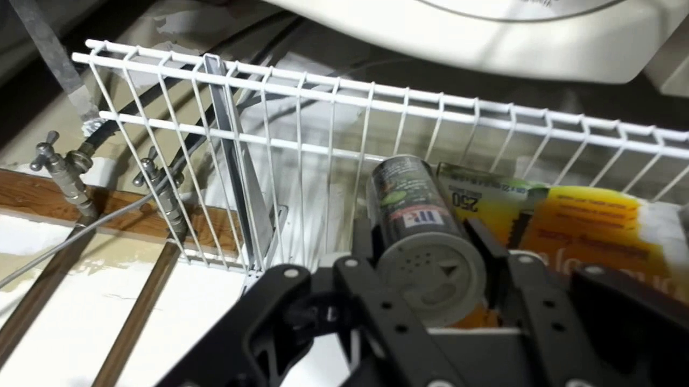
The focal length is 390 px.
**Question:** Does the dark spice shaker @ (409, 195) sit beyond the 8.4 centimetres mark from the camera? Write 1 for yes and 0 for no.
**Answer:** 1

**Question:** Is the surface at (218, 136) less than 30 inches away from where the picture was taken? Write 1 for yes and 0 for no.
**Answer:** 1

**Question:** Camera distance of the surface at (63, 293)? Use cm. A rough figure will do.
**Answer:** 49 centimetres

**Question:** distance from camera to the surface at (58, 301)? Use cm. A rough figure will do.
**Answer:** 49 centimetres

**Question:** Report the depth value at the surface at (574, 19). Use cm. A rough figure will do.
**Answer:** 38 centimetres

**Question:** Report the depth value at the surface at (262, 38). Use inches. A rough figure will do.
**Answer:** 31 inches

